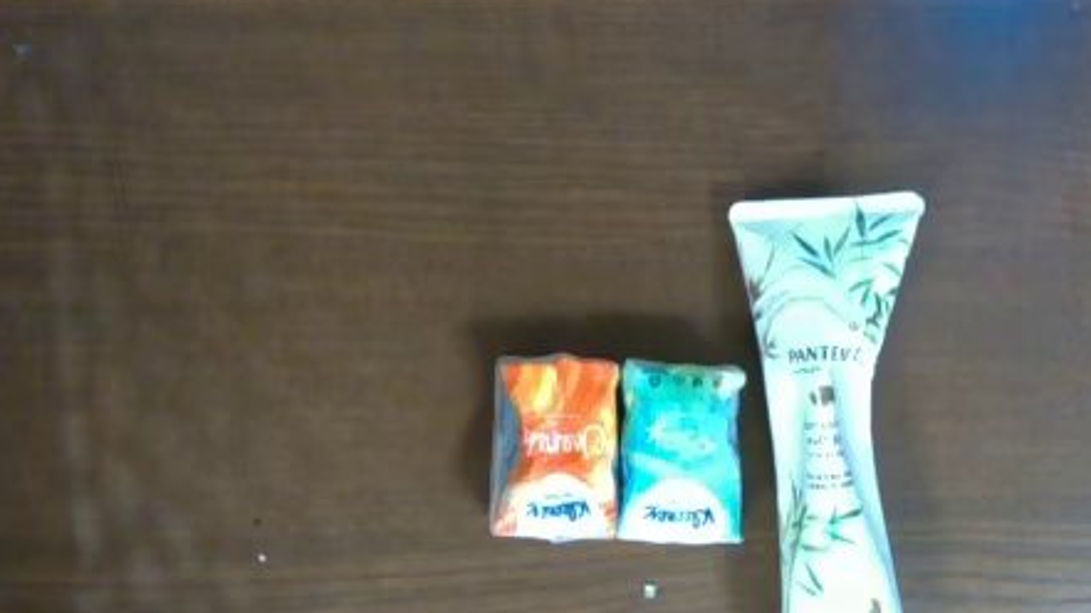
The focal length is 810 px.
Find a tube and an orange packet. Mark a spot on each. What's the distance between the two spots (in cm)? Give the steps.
Tube: at (825, 245), depth ~ 32.4 cm
Orange packet: at (555, 418), depth ~ 32.7 cm
Difference across the image ~ 12.9 cm
Depth difference = 32.7 - 32.4 = 0.3 cm
Straight-line distance = sqrt(difference across the image**2 + depth difference**2) = sqrt(12.9**2 + 0.3**2) = 12.9 cm
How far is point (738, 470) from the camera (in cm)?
33.1
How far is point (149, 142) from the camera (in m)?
0.343
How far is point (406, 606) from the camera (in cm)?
35.8
